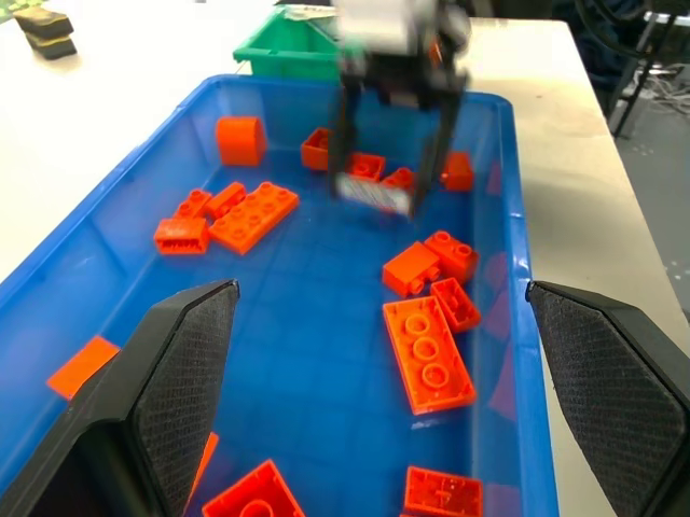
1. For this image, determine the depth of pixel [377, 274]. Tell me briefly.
0.259 m or so.
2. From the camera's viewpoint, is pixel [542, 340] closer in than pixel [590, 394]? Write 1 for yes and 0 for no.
0
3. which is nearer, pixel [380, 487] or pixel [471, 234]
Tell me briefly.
Closer: pixel [380, 487]
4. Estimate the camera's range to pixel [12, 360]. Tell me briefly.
Pixel [12, 360] sits about 0.185 m away.
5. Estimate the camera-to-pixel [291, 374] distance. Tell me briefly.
Depth: 0.217 m.
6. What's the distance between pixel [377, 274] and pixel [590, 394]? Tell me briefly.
About 0.184 m, straight-line.
